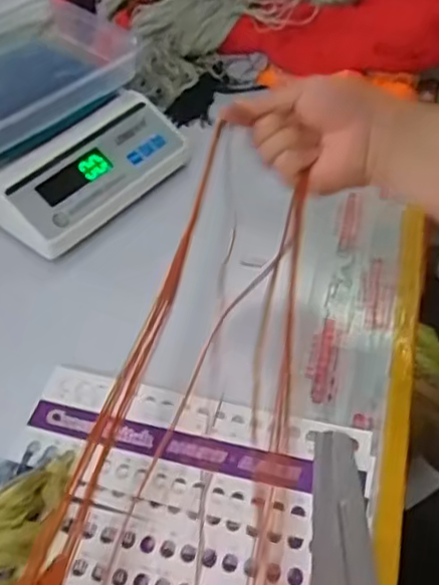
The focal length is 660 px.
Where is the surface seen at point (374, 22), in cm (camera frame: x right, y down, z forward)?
(15.3, -26.8, 66.5)

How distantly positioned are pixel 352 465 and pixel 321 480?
0.079ft

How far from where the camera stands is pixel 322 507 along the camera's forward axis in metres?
0.432

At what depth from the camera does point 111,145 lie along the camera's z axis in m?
0.633

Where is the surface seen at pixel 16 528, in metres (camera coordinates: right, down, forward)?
(-0.127, 0.148, 0.412)

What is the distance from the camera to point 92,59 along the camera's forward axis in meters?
0.690

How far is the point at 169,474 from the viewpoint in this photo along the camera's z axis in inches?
17.91

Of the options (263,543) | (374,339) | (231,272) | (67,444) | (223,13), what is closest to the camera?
(263,543)

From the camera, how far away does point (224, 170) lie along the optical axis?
0.542m

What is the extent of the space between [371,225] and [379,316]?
0.335 feet

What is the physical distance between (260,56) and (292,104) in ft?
0.992

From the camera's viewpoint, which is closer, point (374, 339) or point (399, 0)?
point (374, 339)

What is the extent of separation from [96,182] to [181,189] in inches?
3.52

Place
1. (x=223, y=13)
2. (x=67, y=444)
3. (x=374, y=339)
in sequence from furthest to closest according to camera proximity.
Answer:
(x=223, y=13), (x=374, y=339), (x=67, y=444)

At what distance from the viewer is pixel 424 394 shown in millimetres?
856

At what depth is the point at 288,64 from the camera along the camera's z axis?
741 millimetres

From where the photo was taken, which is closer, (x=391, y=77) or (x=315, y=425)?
(x=315, y=425)

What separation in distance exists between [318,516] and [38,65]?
53.1 cm

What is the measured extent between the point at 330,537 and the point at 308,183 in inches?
9.42

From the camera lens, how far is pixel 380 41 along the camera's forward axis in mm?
676

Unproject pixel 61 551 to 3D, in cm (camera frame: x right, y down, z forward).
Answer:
(-10.1, 16.6, 42.2)

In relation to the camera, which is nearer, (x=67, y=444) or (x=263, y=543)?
(x=263, y=543)

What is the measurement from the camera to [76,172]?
2.009 ft
